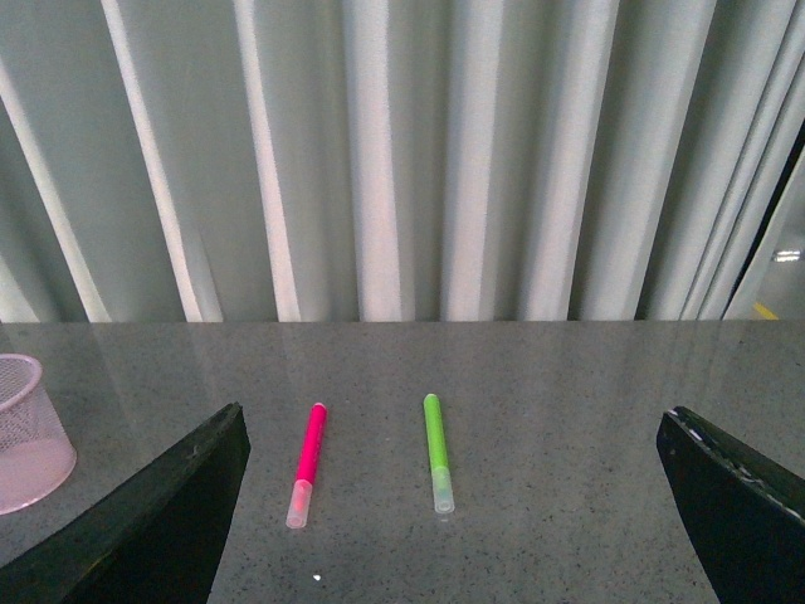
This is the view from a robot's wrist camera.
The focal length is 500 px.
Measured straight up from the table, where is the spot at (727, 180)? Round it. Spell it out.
eight inches
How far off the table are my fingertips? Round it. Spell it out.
eleven inches
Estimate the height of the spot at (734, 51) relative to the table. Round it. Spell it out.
thirteen inches
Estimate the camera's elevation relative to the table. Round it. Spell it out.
thirteen inches
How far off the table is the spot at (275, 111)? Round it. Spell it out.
eleven inches
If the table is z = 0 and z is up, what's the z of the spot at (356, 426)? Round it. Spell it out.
zero inches
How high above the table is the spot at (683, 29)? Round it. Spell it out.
thirteen inches
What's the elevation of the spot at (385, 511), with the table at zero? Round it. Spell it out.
zero inches
